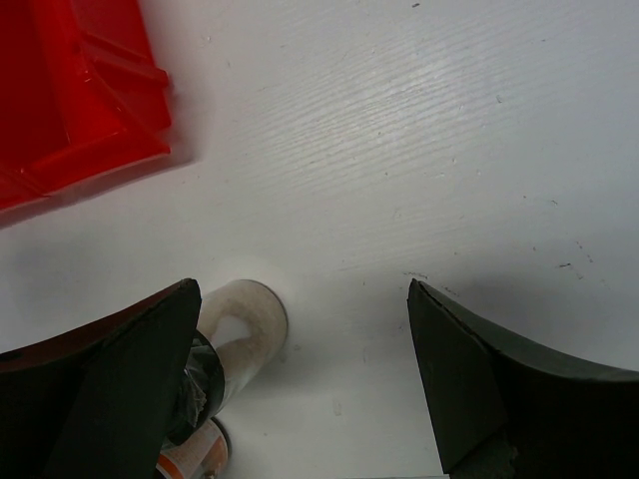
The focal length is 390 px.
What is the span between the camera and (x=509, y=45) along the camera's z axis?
0.699ft

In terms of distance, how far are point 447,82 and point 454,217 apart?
7.9 cm

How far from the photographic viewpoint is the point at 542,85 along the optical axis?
211mm

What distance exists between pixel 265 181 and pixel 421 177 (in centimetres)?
10.6

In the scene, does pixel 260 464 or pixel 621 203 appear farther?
pixel 260 464

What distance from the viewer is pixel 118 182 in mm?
311

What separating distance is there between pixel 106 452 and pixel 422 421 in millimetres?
227

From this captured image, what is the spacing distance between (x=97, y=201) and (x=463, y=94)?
0.29 m

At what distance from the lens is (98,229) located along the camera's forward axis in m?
0.33

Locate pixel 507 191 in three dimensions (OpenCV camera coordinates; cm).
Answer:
(10.9, -3.2, 22.5)

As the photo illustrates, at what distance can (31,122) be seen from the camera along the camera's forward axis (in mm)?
290

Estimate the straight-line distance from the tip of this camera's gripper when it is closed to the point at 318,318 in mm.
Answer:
131

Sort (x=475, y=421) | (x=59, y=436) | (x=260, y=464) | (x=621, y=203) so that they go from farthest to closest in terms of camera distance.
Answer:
(x=260, y=464) → (x=621, y=203) → (x=475, y=421) → (x=59, y=436)

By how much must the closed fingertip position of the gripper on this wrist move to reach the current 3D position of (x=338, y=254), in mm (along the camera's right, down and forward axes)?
(19, -10, 114)

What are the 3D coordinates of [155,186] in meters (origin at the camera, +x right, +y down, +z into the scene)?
(-0.127, -0.046, 0.301)

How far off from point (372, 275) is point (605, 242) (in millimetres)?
133

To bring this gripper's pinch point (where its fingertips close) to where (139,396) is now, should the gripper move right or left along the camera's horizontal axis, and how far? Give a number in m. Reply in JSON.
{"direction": "left", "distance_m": 0.039}

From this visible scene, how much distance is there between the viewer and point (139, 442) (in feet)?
0.32

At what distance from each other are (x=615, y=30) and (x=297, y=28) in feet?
0.58

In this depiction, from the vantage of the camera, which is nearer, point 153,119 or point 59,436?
point 59,436

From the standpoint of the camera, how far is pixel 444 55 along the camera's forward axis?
0.22 m

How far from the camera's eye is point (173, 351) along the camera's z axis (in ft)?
0.40

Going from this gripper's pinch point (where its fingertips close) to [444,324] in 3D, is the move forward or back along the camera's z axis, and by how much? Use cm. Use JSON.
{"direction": "back", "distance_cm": 3.9}

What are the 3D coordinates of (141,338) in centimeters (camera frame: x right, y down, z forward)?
(-4.5, 2.3, 9.8)

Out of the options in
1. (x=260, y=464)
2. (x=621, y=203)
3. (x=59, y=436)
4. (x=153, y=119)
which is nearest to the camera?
(x=59, y=436)

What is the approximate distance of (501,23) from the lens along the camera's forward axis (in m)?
0.21

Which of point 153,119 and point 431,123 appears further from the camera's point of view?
point 153,119
